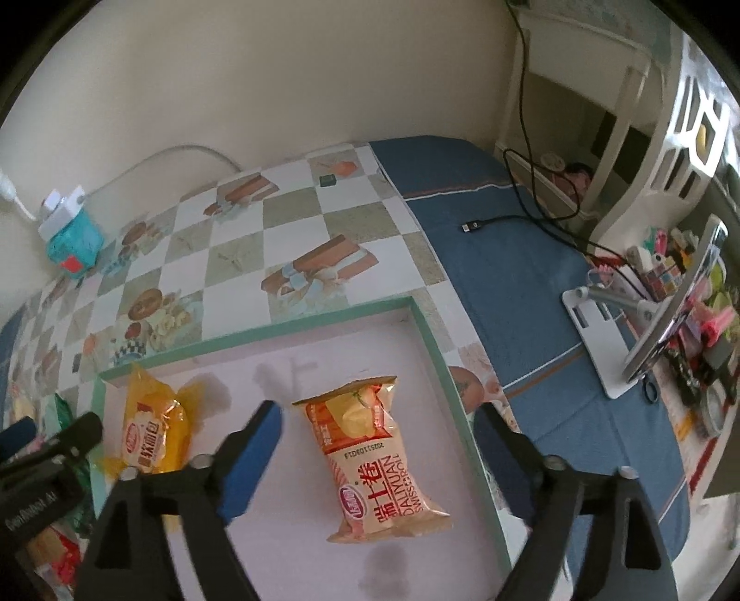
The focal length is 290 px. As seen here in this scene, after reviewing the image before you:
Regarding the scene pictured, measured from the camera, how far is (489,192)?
12.39 inches

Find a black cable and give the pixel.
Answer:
(518, 217)

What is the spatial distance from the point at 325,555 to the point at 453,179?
0.410 m

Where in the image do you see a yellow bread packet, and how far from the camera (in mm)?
(151, 439), 131 mm

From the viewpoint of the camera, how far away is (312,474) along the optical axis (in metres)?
0.164

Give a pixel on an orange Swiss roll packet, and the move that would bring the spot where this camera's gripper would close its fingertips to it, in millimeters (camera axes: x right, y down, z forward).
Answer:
(375, 458), offset (-1, 31, 5)

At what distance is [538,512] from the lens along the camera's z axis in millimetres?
51

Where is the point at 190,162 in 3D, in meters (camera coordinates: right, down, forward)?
(-0.271, -0.241, 0.300)

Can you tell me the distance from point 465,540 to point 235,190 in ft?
1.456

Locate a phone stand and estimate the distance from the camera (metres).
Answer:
(615, 342), 0.208 metres

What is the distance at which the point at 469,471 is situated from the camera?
15.7 centimetres

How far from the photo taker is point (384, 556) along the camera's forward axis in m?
0.136

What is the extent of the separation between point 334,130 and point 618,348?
0.462m

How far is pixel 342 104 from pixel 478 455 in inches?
17.48

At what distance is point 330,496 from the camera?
0.157 m

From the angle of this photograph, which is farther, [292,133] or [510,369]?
[292,133]

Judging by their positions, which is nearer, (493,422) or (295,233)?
(493,422)

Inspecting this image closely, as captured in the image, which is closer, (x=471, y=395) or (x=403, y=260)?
(x=471, y=395)

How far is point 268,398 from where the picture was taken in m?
0.190

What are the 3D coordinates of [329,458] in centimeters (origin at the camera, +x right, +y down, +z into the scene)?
(-2.4, 6.9, 13.6)

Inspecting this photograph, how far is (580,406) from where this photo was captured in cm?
18.4
